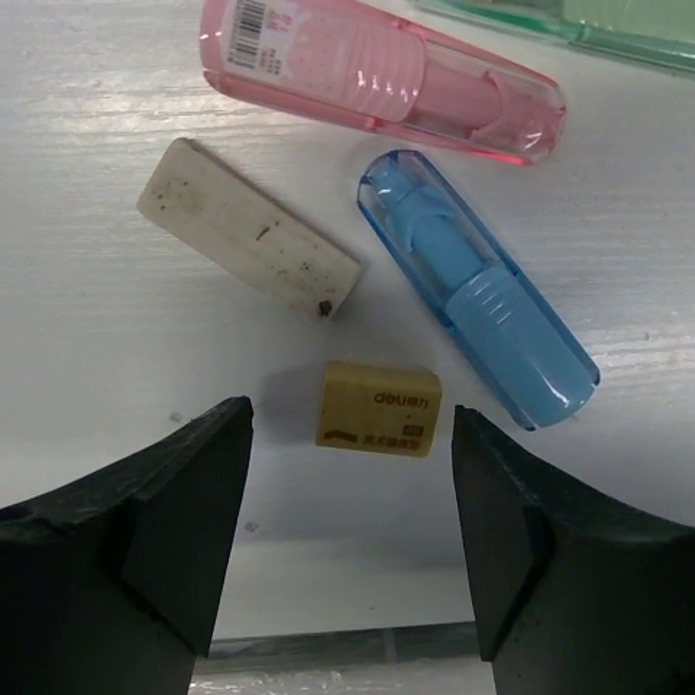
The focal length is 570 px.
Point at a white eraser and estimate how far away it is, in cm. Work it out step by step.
Location: (249, 228)
Opposite edges: (155, 169), (347, 297)
Size in the image = √((347 - 155)² + (297 - 169)²) = 231 px
True size ≈ 5.4 cm
Distance = focal length × true size / size in the image = 570 × 5.4 / 231 = 13.3 cm
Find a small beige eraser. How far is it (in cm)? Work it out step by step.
Location: (378, 410)
Opposite edges: (318, 402), (438, 416)
Size in the image = √((438 - 318)² + (416 - 402)²) = 121 px
True size ≈ 3.2 cm
Distance = focal length × true size / size in the image = 570 × 3.2 / 121 = 15.1 cm
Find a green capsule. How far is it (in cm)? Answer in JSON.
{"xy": [632, 26], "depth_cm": 12.6}
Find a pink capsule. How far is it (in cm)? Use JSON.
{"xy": [385, 76], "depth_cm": 12.5}
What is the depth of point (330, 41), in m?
0.122
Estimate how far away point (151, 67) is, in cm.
13.3
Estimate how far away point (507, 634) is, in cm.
8.5
